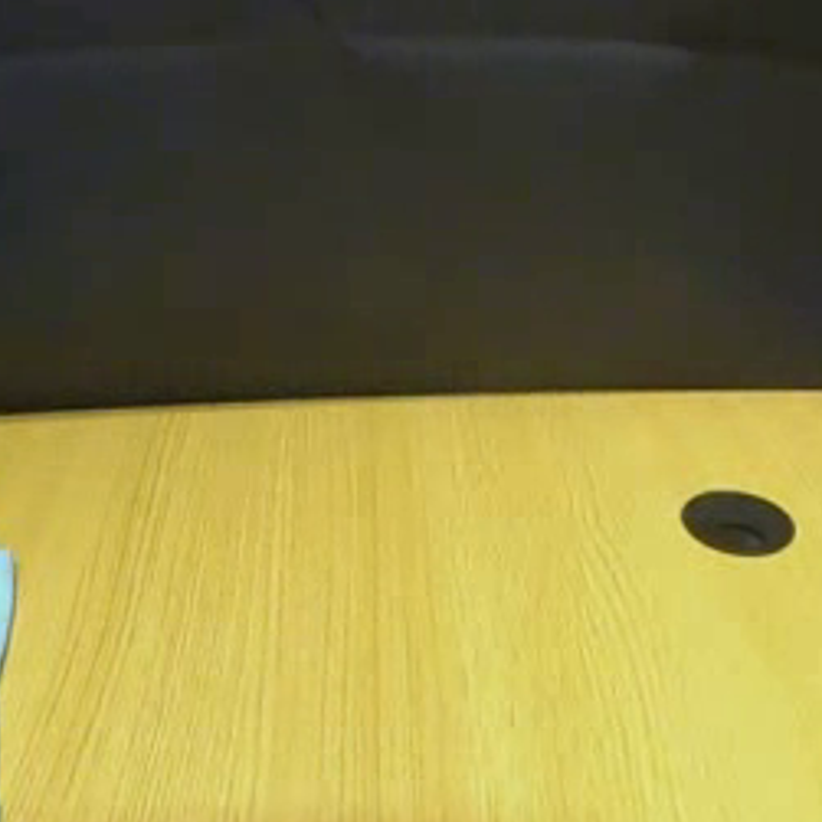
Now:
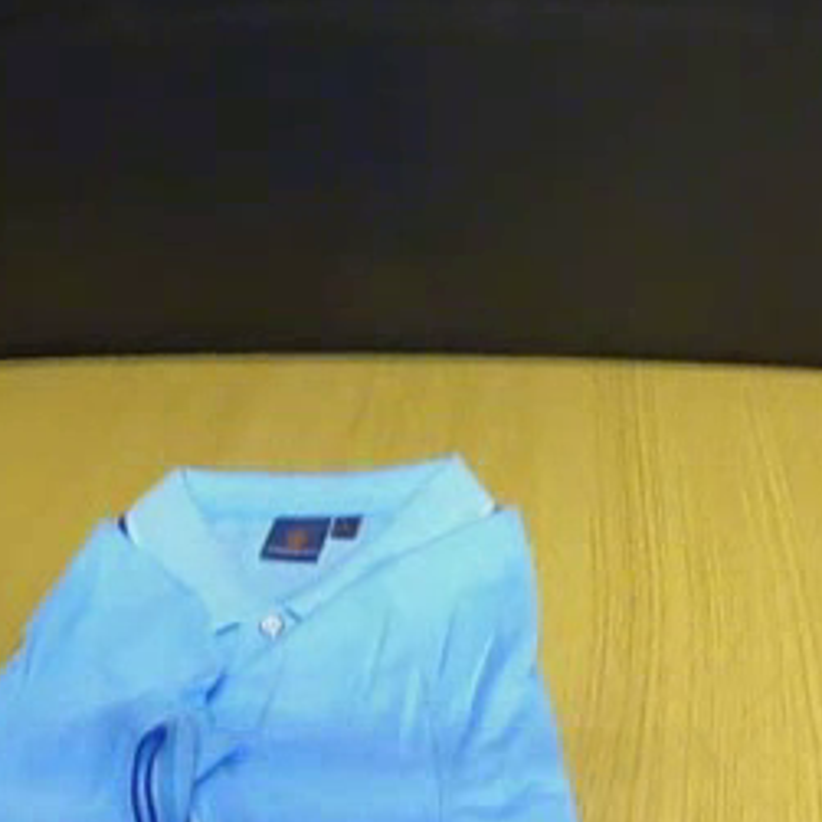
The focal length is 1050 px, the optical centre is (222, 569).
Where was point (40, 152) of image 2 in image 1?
out of view
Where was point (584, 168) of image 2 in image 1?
[67, 216]
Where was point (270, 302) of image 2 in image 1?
out of view
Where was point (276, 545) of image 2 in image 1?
out of view
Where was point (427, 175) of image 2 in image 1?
out of view
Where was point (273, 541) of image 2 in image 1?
out of view
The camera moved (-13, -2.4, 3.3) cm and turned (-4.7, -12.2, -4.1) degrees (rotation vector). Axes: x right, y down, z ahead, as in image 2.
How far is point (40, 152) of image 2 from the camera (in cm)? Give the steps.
In image 1: out of view, so can't triangulate
Estimated depth: about 50.9 cm
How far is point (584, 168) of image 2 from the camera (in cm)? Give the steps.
In image 1: (67, 216)
Lens distortion: too large to triangulate
Estimated depth: about 44.9 cm
